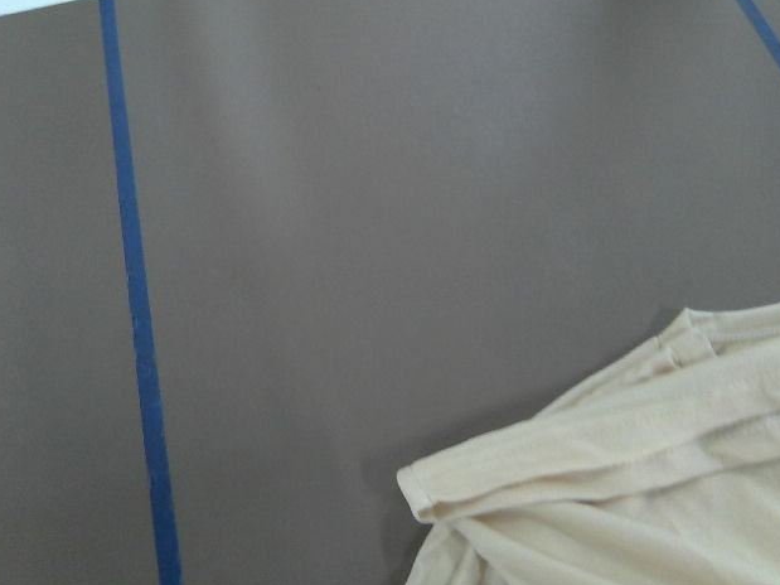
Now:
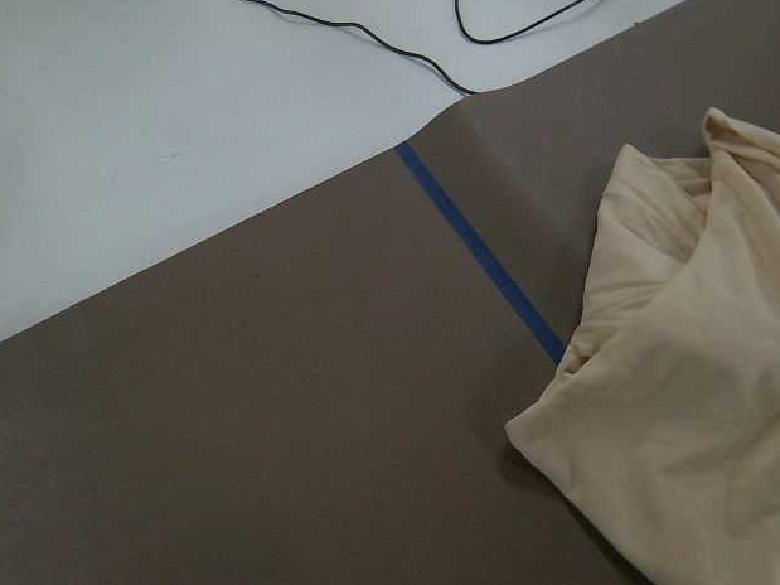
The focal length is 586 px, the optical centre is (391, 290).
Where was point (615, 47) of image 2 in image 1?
out of view
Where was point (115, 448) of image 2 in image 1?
out of view
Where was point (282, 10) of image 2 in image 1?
out of view
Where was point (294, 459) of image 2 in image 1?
out of view
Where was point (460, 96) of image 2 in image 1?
out of view
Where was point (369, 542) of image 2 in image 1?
out of view
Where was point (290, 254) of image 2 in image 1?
out of view
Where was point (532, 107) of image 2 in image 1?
out of view
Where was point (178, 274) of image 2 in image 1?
out of view
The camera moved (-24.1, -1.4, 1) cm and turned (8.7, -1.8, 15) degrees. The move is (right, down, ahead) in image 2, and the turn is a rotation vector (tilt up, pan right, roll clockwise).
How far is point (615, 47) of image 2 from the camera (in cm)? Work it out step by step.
Match in image 1: out of view, so can't triangulate
Depth by eye ≈ 41.8 cm
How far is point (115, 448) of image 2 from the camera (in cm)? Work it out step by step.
Match in image 1: out of view, so can't triangulate
Depth by eye ≈ 32.1 cm
